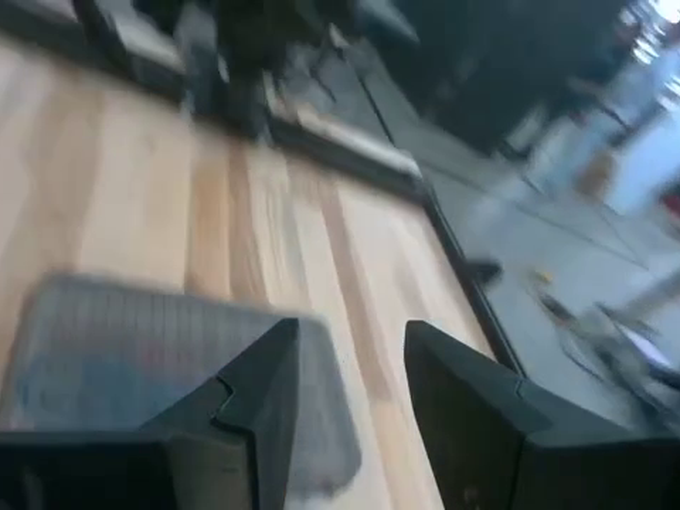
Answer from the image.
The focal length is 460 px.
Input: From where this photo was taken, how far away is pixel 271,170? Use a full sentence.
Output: Pixel 271,170 sits 603 mm from the camera.
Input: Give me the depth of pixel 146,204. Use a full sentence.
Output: Pixel 146,204 sits 430 mm from the camera.
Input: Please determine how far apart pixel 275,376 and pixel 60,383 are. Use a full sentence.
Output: Measured in 3D, the distance from pixel 275,376 to pixel 60,383 is 204 mm.
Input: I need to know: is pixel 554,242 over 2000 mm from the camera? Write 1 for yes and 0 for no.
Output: 1
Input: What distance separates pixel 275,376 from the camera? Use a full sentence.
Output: Pixel 275,376 appears at a camera distance of 74 mm.
